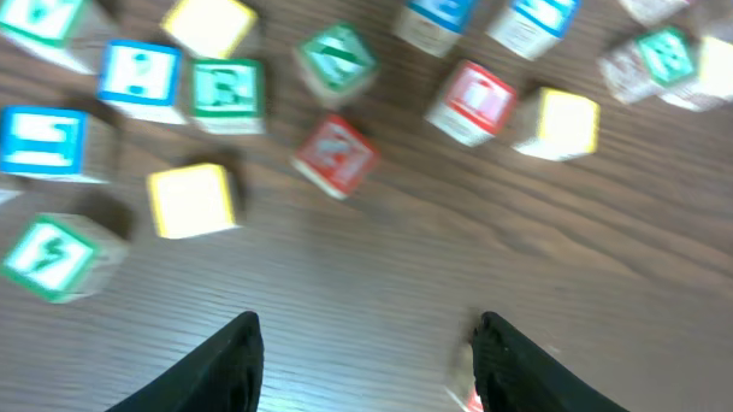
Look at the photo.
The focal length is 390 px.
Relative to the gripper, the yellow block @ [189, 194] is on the left.
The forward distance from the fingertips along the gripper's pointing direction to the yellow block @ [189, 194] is 9cm.
